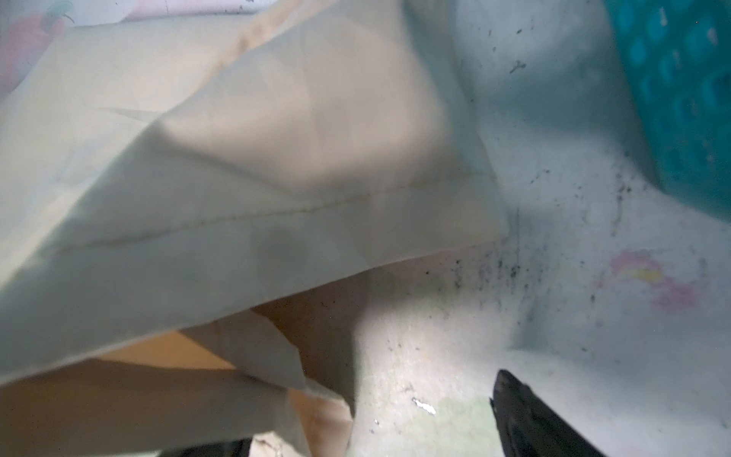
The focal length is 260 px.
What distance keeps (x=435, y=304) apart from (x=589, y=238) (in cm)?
6.6

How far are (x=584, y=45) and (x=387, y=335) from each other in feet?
0.456

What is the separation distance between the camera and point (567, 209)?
10.2 centimetres

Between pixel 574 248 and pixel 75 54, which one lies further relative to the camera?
pixel 75 54

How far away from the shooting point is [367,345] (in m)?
0.133

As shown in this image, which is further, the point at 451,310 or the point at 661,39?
the point at 451,310

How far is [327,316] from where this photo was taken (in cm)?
14.1

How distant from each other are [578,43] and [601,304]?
94mm

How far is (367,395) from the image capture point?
135 millimetres

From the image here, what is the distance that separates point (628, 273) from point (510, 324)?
0.149 feet

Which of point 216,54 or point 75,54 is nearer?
point 216,54

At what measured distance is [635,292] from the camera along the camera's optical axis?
0.314 feet

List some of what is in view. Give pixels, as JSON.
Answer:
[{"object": "stitched leg hem", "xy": [277, 237]}]

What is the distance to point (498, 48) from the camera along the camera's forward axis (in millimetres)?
108

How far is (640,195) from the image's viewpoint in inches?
3.71

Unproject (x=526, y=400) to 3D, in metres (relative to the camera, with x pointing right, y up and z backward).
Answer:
(0.047, -0.047, -0.078)

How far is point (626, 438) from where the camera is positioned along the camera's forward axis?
9.8 cm

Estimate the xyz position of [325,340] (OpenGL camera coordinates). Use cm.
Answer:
(-2.5, -5.4, -14.2)
